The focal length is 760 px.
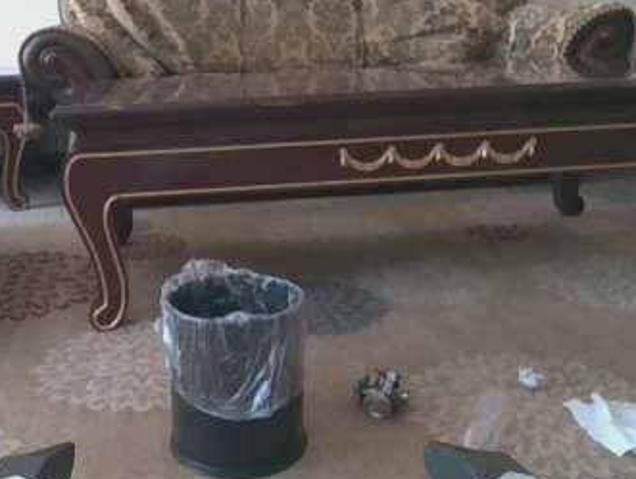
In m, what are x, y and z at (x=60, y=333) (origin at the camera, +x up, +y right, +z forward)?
(-0.215, -0.590, 1.673)

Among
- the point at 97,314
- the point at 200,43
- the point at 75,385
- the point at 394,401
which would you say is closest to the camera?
the point at 394,401

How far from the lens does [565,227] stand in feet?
8.270

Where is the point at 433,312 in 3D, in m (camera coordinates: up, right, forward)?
(-0.172, 0.263, 1.816)

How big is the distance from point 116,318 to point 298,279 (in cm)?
52.9

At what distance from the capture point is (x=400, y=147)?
174.0cm

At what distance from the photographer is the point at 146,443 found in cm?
123.3

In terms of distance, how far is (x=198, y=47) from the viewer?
3224 mm

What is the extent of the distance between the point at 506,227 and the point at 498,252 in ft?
0.910

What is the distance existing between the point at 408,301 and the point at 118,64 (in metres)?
1.513

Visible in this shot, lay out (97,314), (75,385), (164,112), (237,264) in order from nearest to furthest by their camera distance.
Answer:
(75,385) → (164,112) → (97,314) → (237,264)

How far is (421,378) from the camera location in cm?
148.9

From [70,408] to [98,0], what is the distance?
6.192 ft

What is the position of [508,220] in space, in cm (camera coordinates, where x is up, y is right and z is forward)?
(6.0, 62.0, 263.3)

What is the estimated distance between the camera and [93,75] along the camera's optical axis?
8.676ft

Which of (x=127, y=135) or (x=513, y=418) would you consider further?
(x=127, y=135)

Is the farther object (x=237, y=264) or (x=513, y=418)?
(x=237, y=264)

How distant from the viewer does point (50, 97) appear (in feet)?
8.741

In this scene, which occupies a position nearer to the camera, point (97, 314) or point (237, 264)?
point (97, 314)

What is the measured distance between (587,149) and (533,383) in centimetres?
65.1

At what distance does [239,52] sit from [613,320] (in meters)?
2.060

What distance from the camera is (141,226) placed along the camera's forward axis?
2580 millimetres

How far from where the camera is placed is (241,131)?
5.397 ft
